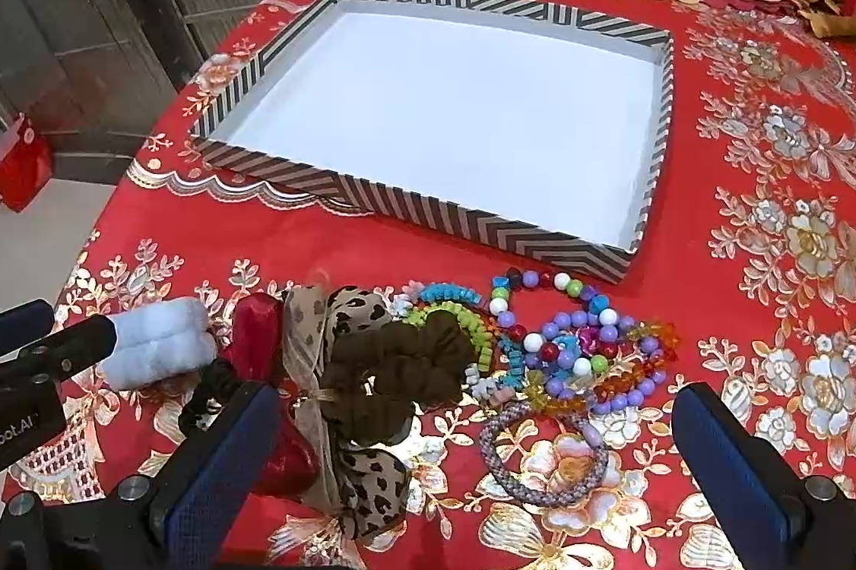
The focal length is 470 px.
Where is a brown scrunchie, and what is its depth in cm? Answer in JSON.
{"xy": [419, 364], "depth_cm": 22.2}
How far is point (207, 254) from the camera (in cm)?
29.1
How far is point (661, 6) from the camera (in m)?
0.42
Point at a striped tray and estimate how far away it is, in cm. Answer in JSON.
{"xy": [575, 254], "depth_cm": 24.5}
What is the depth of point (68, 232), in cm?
140.3
